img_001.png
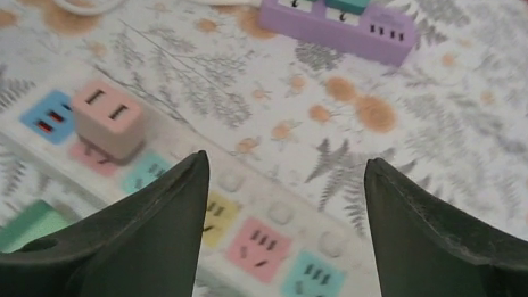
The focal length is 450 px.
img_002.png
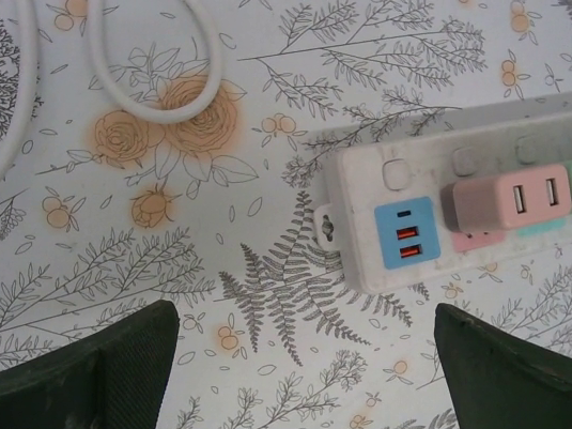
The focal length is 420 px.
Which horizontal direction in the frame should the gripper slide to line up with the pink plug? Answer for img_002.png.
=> Right
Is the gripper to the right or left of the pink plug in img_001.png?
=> Right
